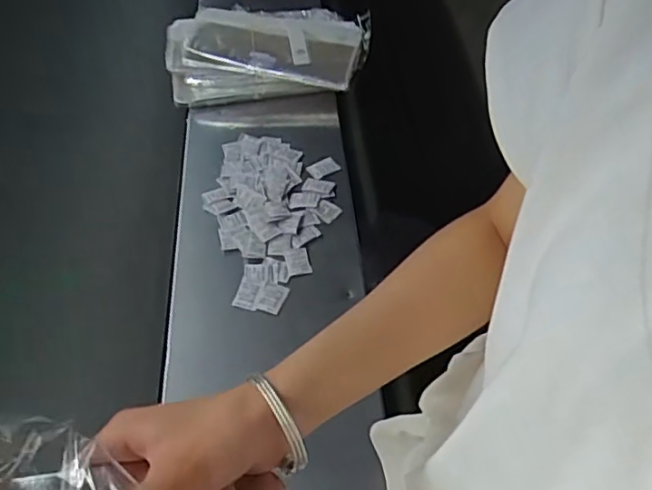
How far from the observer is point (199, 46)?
0.966m

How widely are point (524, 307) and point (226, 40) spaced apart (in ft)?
2.611

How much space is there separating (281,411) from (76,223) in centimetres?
85.4

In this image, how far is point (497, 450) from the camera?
0.972 feet

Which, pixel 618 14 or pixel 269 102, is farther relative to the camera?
pixel 269 102

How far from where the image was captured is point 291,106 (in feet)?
3.291

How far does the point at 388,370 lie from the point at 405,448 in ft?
0.524

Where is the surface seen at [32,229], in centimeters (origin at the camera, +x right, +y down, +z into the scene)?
(-50.5, -2.7, 105.6)

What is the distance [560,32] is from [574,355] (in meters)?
0.141

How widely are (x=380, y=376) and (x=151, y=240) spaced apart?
0.864m

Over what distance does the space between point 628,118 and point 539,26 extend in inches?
3.63

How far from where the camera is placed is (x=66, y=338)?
3.722 ft

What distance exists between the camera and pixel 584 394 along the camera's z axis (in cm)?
23.7

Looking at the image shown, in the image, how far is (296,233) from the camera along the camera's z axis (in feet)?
2.626

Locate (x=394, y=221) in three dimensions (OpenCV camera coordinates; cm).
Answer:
(16.8, -5.7, 149.2)

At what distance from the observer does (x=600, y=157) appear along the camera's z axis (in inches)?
9.35

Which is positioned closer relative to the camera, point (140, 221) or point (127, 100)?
point (127, 100)

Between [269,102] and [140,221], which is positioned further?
[140,221]

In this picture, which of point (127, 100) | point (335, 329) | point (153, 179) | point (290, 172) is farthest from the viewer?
point (153, 179)

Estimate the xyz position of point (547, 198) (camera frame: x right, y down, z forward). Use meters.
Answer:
(0.098, -0.021, 0.271)

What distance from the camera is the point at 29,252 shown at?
107.3 centimetres

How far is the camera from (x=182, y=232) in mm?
806

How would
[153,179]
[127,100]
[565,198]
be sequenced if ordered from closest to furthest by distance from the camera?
[565,198]
[127,100]
[153,179]
